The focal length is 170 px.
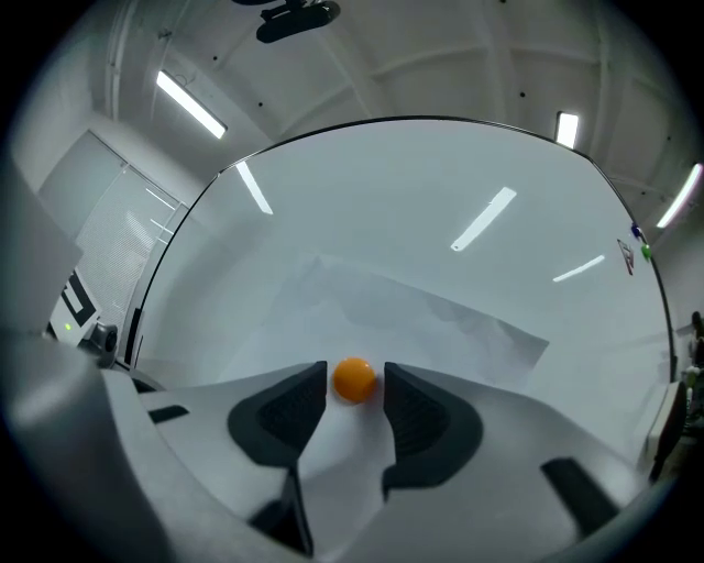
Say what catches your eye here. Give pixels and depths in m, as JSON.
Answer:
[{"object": "whiteboard", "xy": [417, 198], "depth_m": 0.167}, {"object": "orange magnet", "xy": [354, 377], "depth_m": 0.105}]

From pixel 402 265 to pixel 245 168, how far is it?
527 mm

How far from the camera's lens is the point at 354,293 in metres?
0.138

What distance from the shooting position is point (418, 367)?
0.109 metres

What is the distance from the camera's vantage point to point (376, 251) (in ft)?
0.493

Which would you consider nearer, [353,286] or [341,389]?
[341,389]

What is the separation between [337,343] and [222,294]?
16.9cm

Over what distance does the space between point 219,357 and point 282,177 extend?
12.11 inches

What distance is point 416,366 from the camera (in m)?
0.110

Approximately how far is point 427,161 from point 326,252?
0.643 feet

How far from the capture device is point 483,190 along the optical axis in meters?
0.152

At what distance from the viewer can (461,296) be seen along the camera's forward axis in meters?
0.115

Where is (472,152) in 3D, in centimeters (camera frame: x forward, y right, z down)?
(18.7, 18.5, -20.0)

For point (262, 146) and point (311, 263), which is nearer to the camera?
point (311, 263)

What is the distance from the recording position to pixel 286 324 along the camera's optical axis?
0.141 metres

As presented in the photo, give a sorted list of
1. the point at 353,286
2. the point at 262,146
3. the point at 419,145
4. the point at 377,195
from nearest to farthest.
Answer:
the point at 353,286 < the point at 377,195 < the point at 419,145 < the point at 262,146

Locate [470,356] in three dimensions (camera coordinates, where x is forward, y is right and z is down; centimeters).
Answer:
(9.3, 7.8, 5.2)

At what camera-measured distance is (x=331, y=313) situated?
135mm
